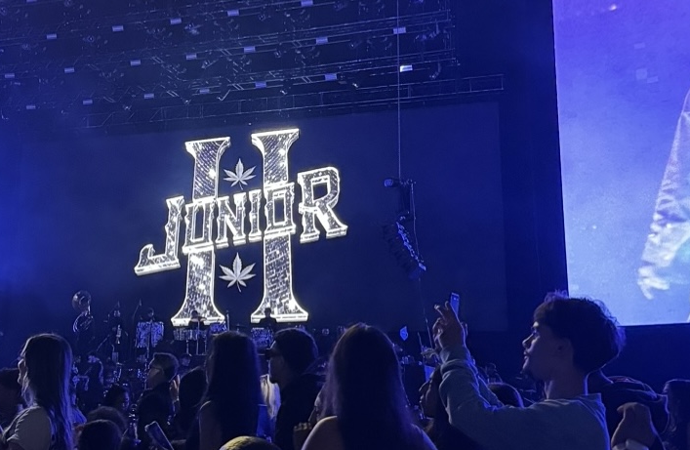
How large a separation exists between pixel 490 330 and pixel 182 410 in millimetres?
8646

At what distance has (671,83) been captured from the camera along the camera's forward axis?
1030cm

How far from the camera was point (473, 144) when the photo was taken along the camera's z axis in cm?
1290

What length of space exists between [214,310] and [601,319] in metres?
11.3

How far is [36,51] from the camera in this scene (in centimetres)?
1358

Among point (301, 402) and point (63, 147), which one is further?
point (63, 147)

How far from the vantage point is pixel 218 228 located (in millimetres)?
13966

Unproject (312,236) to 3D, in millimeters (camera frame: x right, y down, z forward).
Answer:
(-454, 162, 13468)

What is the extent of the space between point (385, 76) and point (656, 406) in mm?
10457

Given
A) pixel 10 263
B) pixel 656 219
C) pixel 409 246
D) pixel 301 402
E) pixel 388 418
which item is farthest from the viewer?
pixel 10 263

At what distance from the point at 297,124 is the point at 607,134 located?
480 cm

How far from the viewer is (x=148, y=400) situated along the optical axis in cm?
461

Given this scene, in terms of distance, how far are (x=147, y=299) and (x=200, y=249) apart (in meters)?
1.09

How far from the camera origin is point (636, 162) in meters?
10.4

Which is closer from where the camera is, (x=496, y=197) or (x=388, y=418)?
(x=388, y=418)

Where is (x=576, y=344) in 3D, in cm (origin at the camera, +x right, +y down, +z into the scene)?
(64, 33, 276)

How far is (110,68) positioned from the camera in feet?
45.4

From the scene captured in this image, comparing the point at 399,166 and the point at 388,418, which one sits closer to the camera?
the point at 388,418

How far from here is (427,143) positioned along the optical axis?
13.2 metres

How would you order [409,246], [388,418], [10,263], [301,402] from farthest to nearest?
[10,263] > [409,246] > [301,402] > [388,418]

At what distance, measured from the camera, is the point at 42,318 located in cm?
1444

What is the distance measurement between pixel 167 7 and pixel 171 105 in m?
2.30

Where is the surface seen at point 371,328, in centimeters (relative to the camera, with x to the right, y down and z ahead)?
(7, 28, 264)
